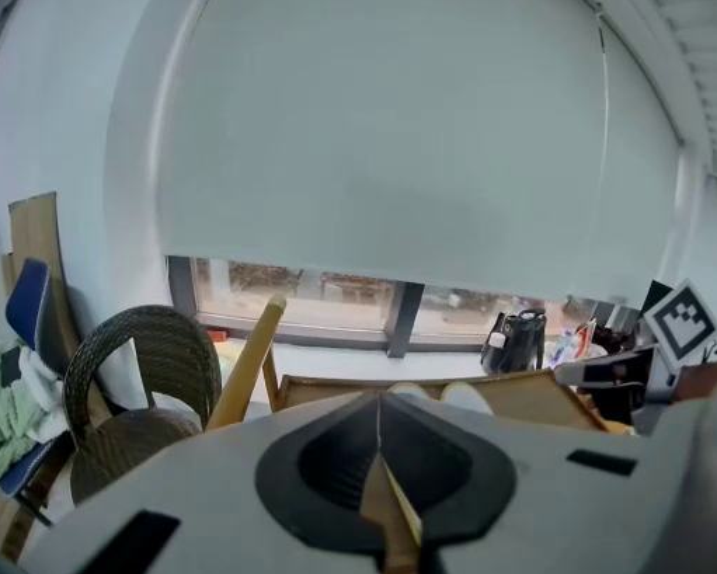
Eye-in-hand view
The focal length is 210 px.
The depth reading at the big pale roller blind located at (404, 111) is 48.5 centimetres.
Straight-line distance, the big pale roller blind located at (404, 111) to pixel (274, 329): 63.2 centimetres.
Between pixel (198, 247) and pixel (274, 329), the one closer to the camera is pixel (274, 329).
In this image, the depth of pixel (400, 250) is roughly 63.5 centimetres.
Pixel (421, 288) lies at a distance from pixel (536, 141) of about 69.7 centimetres.
